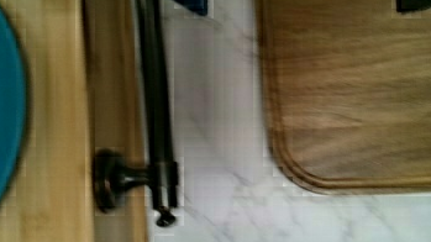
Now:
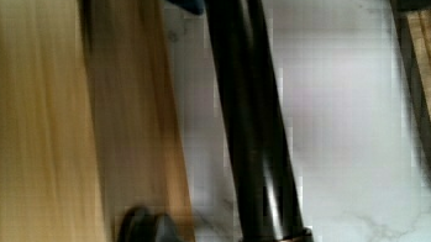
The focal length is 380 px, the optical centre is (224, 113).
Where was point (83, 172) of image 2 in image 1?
[81, 125]
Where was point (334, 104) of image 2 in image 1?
[226, 111]
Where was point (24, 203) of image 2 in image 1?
[61, 134]
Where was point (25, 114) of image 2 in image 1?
[63, 105]
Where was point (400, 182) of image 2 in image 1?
[256, 156]
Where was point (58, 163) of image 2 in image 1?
[73, 122]
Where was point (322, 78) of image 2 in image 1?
[221, 97]
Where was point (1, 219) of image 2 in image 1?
[53, 139]
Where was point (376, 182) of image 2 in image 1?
[243, 155]
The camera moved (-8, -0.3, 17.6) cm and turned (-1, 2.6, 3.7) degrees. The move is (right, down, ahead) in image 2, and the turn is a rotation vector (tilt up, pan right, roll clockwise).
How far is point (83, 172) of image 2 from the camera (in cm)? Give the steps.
Same point in image 1: (81, 125)
Lens distortion: small
Without the rotation = (81, 125) rotated by (1, -2.6, -3.7) degrees = (62, 128)
Disparity in y = 128 - 172 = -44 px
Pixels from centre = 128 - 113 = 15 px
Depth = (focal length × move down - pixels from centre × move ahead) / disparity = (380 × (-0.3) - 15 × 17.6) / (-44) = (-114 - 264) / (-44) = -378 / (-44) = 8.6 cm
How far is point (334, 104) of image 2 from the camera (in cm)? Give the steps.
Same point in image 1: (226, 111)
Lens distortion: small
Without the rotation = (226, 111) rotated by (1, -2.6, -3.7) degrees = (208, 105)
Disparity in x = 208 - 334 = -126 px
Pixels from centre = 208 - 224 = -16 px
Depth = (focal length × move right - pixels from centre × move ahead) / disparity = (380 × (-8) - (-16) × 17.6) / (-126) = (-3040 - (-281.6)) / (-126) = -2758.4 / (-126) = 21.9 cm
